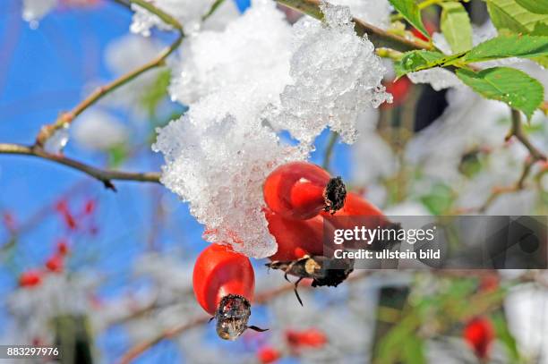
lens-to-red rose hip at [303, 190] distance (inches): 8.6
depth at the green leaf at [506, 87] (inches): 8.3
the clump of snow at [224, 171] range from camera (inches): 9.0
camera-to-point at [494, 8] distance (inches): 9.3
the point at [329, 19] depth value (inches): 8.7
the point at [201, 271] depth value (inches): 8.9
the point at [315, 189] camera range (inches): 8.6
